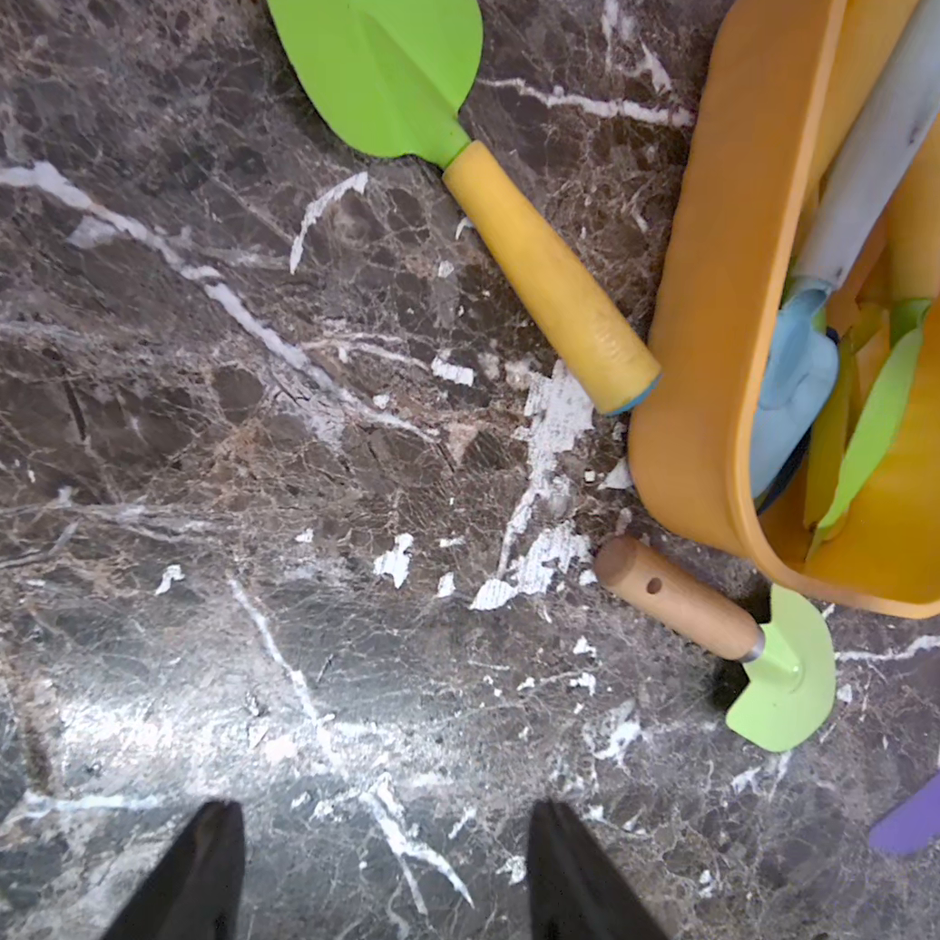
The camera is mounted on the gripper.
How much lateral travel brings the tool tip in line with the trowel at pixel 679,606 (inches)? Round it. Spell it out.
five inches to the right
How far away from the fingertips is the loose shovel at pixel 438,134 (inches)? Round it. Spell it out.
eight inches
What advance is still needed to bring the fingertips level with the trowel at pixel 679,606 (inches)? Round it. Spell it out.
six inches
